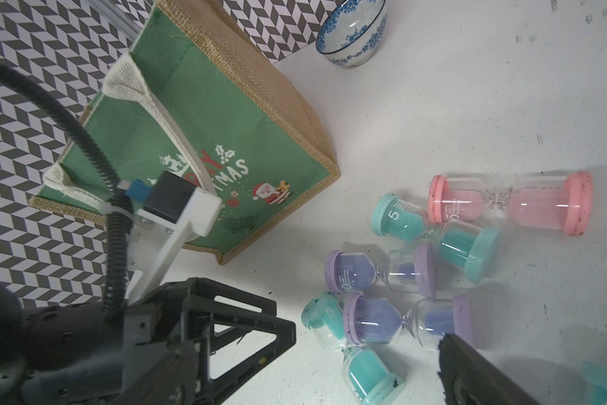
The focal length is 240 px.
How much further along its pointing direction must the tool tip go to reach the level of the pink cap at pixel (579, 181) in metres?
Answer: 0.097 metres
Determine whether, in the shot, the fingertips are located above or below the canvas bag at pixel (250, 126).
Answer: below
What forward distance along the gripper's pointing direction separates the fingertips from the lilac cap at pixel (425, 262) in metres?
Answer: 0.102 metres
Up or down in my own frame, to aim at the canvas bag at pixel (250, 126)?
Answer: up
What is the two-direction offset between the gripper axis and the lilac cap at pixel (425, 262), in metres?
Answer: right: 0.101 metres, down: 0.034 metres
